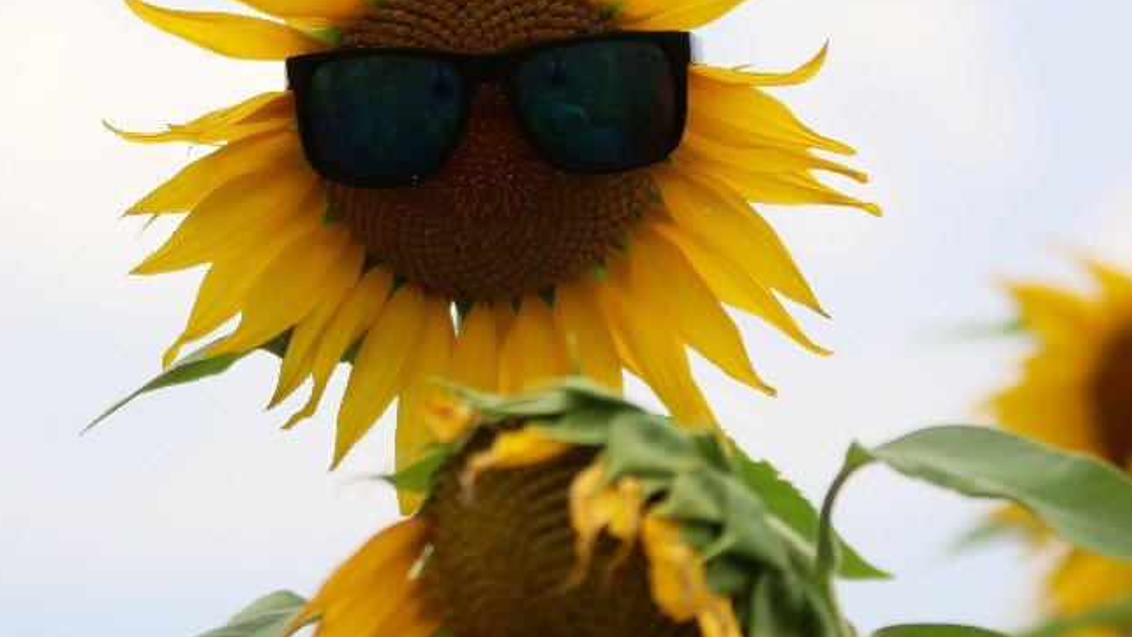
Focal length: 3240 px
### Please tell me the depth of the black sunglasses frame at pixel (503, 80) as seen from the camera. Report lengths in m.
approximately 1.21 meters

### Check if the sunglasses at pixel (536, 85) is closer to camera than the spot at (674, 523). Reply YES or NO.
NO

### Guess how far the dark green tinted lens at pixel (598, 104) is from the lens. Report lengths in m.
approximately 1.19 meters

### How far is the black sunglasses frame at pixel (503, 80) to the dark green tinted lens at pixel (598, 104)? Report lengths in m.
approximately 0.04 meters

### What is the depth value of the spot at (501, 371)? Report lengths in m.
approximately 1.23 meters

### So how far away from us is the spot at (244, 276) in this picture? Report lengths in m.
approximately 1.23 meters

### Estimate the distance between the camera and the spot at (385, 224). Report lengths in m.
approximately 1.25 meters

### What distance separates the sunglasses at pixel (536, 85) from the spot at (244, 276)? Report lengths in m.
approximately 0.14 meters

